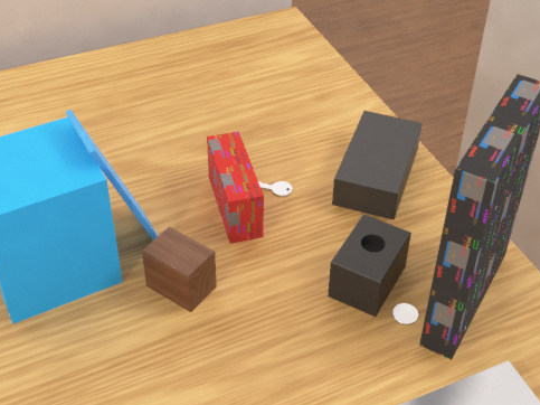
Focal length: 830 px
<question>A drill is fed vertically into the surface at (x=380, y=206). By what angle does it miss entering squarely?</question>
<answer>around 90 deg</answer>
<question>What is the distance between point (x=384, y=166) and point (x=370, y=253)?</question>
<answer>around 13.0 cm</answer>
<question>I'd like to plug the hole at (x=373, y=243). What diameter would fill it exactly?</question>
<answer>around 2.2 cm</answer>
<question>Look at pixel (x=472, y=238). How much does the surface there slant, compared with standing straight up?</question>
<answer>around 0 deg</answer>
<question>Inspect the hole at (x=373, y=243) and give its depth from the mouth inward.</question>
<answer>around 1.2 cm</answer>
